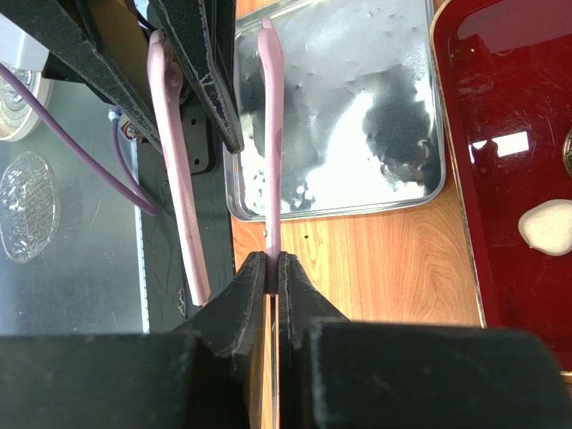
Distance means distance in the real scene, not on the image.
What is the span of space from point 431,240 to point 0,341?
27.5 cm

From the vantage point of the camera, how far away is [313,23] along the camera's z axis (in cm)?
32.6

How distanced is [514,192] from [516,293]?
0.063 metres

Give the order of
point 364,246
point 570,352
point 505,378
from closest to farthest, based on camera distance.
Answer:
point 505,378
point 570,352
point 364,246

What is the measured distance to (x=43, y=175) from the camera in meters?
0.531

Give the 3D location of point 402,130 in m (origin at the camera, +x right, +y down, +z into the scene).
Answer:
(0.084, -0.061, 0.288)

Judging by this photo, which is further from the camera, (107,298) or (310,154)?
(107,298)

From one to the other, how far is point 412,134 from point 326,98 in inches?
3.03

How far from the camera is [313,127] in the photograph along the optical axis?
32.4 cm

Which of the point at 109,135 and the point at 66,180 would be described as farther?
the point at 66,180

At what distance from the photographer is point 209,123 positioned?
1.248ft

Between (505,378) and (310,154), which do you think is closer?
(505,378)

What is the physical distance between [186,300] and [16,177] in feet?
1.247

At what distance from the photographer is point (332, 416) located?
30mm

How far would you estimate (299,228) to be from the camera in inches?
12.98

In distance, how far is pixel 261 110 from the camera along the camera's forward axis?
0.349m

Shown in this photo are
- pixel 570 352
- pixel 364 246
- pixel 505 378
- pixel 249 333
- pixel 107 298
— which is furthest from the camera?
pixel 107 298

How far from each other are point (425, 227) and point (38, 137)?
1.740ft

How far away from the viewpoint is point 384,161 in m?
0.294

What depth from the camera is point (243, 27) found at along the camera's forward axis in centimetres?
36.1

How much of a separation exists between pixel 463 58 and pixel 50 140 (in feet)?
1.677

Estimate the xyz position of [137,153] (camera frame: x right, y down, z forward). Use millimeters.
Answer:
(-165, -68, 430)

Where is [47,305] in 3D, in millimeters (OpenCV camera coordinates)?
(-321, 123, 515)
